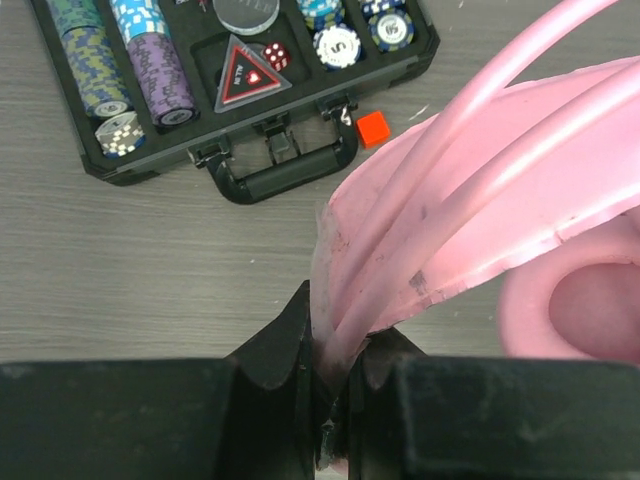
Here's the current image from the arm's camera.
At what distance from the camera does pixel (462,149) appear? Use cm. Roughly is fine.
9 centimeters.
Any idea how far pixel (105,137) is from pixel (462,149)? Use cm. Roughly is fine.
36 centimeters.
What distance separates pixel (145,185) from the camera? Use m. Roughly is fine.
0.43 meters.
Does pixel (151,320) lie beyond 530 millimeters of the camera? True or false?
False.
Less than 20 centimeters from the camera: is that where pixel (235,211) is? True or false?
False.
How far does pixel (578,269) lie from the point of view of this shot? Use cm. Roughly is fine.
18 centimeters.
